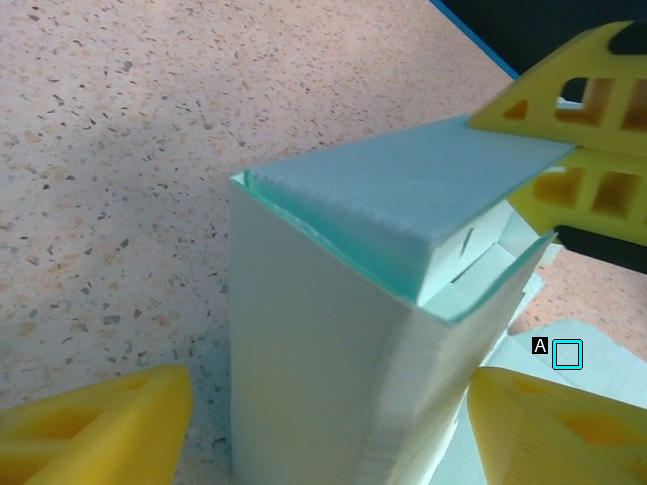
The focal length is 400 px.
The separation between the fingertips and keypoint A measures 19.8 centimetres.
